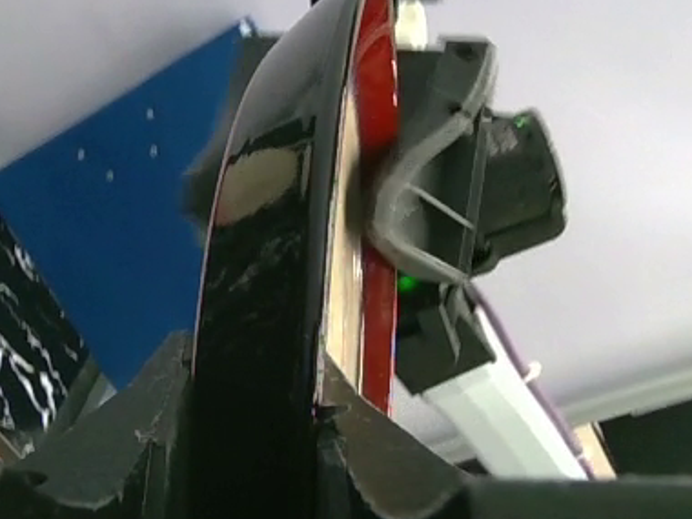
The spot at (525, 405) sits forty-seven centimetres from the camera.
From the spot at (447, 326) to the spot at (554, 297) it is forty-six centimetres.
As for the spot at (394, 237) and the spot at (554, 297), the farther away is the spot at (554, 297).
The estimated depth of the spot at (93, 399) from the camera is seventy-two centimetres.
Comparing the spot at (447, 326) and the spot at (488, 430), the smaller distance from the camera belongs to the spot at (447, 326).
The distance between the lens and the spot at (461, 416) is forty-seven centimetres.
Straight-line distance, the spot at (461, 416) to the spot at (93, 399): forty-two centimetres.
